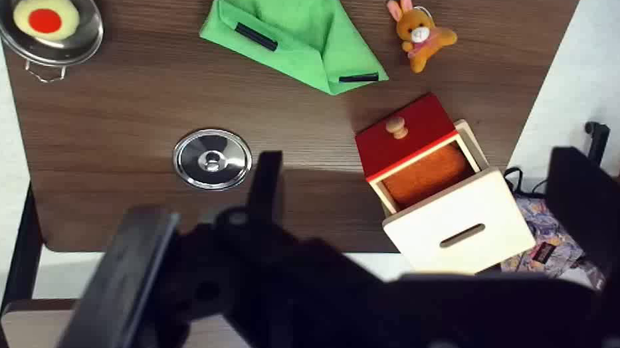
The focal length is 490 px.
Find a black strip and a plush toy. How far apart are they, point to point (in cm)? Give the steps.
Black strip: at (242, 28), depth ≈ 48.5 cm
Plush toy: at (422, 35), depth ≈ 50.1 cm
Offset across the image ≈ 18.2 cm
Depth offset = 50.1 − 48.5 = 1.6 cm
Total distance = √(offset across the image² + depth offset²) = √(18.2² + 1.6²) = 18.3 cm
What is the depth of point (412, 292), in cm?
8.3
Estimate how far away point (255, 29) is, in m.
0.500
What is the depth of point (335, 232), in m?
0.714
